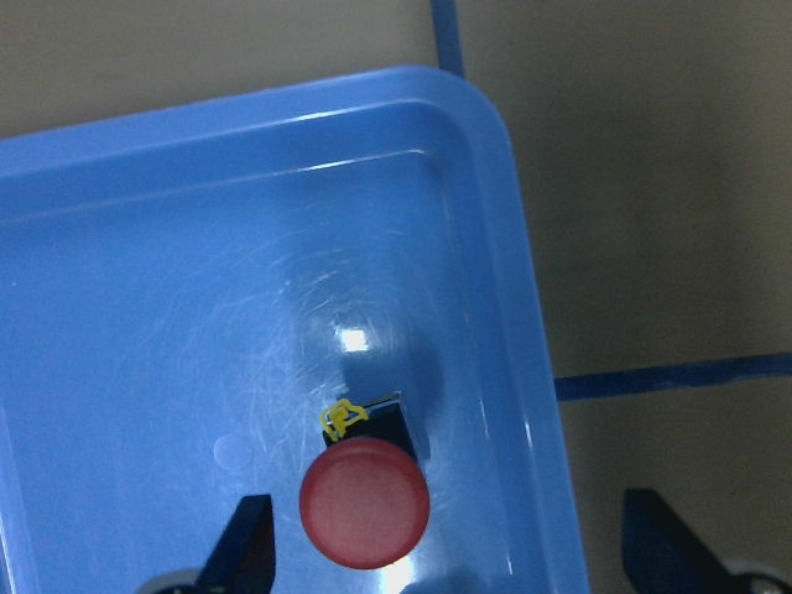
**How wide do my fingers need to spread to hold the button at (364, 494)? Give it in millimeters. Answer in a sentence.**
The real-world width of the button at (364, 494) is close to 37 millimeters.

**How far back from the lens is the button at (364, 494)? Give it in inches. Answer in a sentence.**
The button at (364, 494) is at a depth of 6.4 inches.

